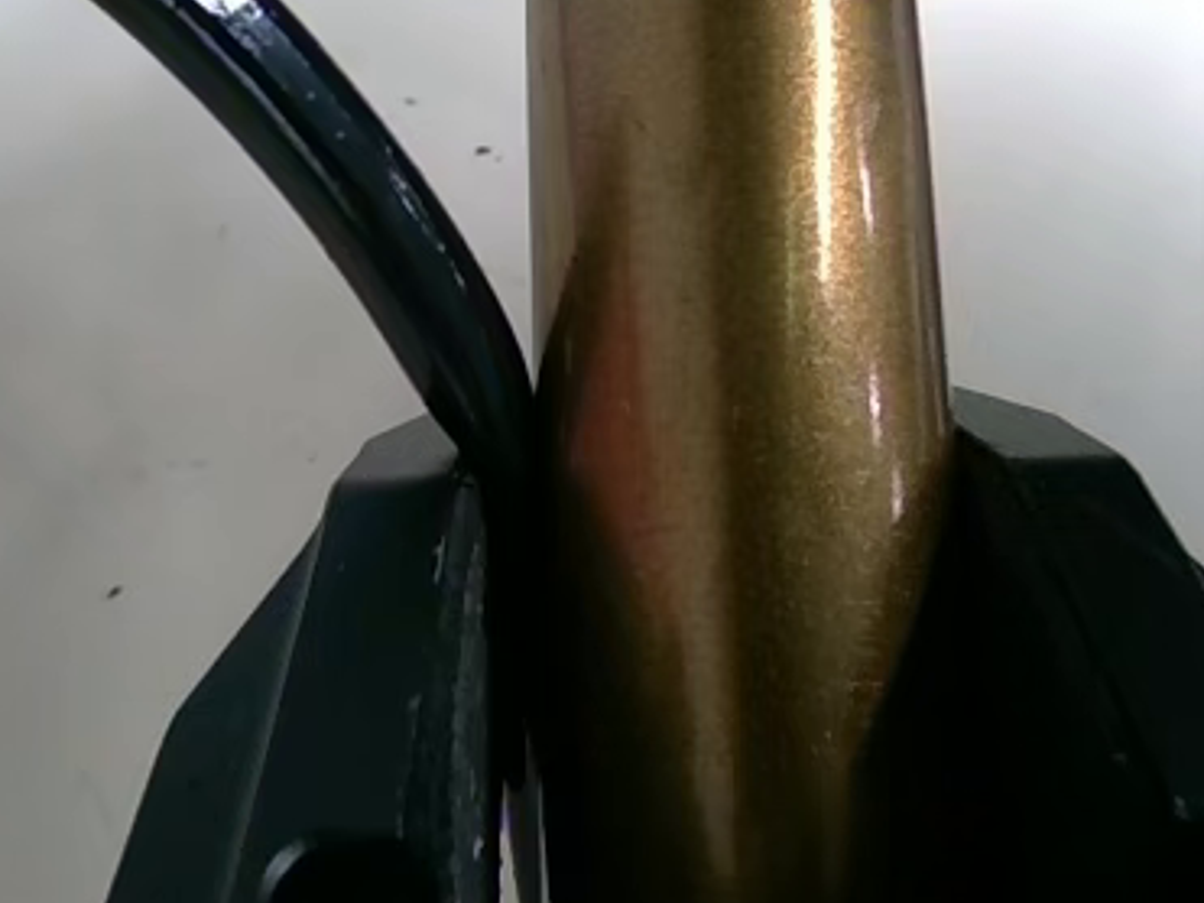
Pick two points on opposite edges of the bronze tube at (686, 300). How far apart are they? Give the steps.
Actual span ≈ 2.6 cm
Opposite edges: (535, 303), (934, 296)
Apparent span = sqrt((934 - 535)^2 + (303 - 296)^2) = 399 px
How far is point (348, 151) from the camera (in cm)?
7.8
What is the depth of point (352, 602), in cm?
6.6
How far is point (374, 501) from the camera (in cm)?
7.3
